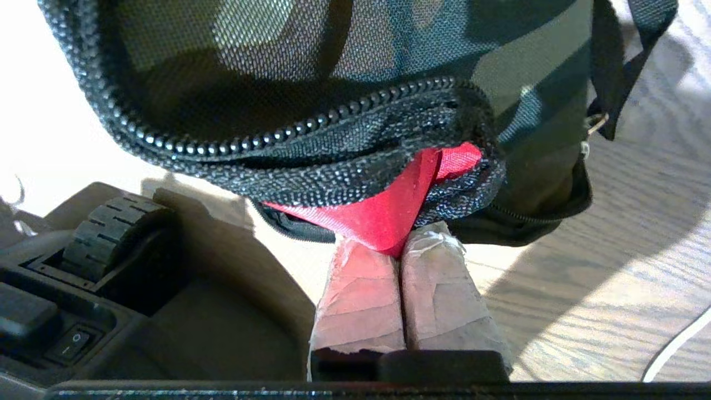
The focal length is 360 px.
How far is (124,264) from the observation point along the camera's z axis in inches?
15.97

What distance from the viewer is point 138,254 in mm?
421

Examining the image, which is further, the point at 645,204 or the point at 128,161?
the point at 128,161

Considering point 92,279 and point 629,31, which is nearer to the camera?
point 629,31

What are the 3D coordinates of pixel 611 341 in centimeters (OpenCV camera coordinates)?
(32.3, 17.8, 45.2)

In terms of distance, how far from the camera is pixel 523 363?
1.664ft

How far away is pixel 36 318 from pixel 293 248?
26.3cm

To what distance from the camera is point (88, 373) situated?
281 millimetres

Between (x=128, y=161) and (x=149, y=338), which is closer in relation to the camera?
(x=149, y=338)

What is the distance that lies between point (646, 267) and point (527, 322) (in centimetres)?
14.9

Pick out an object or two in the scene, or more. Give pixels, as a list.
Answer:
- zip (289, 133)

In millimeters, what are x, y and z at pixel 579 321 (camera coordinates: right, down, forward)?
(278, 150, 446)

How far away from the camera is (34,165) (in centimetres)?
52.7

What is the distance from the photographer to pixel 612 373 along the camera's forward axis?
18.85 inches

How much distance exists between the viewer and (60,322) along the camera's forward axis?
32.1cm

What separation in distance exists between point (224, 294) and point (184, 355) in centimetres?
15.8

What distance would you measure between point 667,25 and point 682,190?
0.513 feet

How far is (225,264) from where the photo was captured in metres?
0.54
